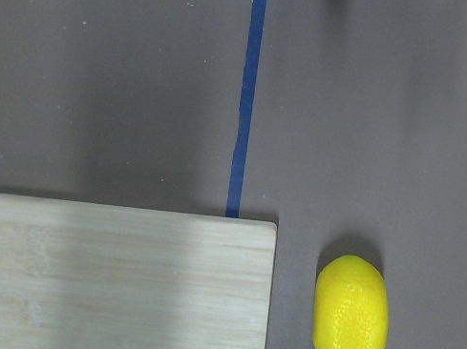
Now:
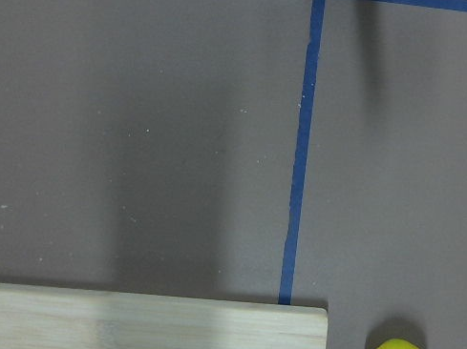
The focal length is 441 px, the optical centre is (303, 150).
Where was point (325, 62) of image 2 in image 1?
out of view
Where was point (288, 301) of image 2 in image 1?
[236, 214]
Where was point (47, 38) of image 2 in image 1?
out of view
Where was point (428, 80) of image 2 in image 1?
out of view
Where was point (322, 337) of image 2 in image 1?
[269, 250]
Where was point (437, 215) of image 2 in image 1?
[399, 126]
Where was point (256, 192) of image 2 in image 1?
[203, 95]
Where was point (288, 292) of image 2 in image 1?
[236, 203]
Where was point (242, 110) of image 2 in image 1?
[188, 3]
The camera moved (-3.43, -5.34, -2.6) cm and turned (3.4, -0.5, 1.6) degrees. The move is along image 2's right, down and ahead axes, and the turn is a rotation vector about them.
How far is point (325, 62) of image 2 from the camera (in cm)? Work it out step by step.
In image 1: out of view, so can't triangulate
Depth by eye ≈ 35.3 cm
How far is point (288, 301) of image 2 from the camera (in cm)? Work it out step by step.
In image 1: (236, 214)
Lens distortion: small
Corrected for the turn = (236, 214) rotated by (-3.4, 0.5, -1.6) degrees = (241, 243)
Shift in y = 243 − 301 = -58 px
Pixels from centre = 243 − 150 = 93 px
Depth = (focal length × move down − pixels from centre × move ahead) / shift = (441 × (-5.34) − 93 × (-2.6)) / (-58) = (-2354.94 − (-241.8)) / (-58) = -2113.14 / (-58) = 36.4 cm
